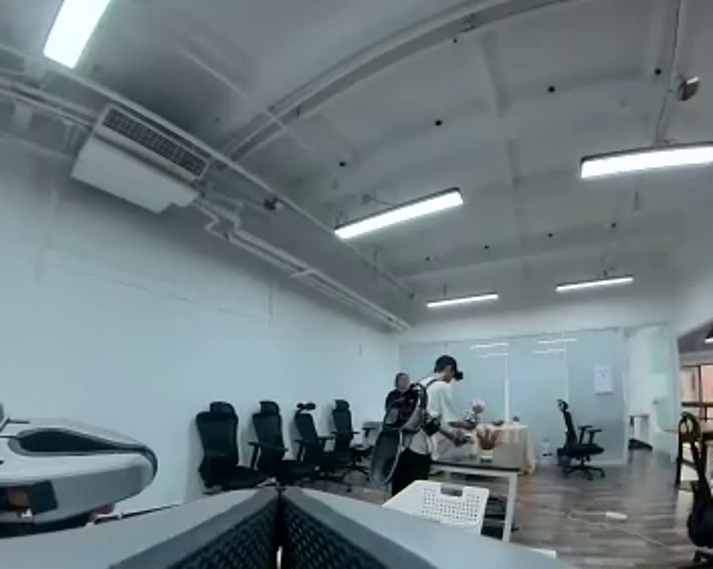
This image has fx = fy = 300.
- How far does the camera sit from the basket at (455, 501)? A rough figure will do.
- Around 0.9 m.
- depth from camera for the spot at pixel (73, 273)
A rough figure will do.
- That's 1.8 m.
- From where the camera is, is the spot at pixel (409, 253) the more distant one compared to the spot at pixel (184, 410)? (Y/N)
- Y.
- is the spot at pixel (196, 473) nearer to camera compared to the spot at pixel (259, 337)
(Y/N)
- Y.
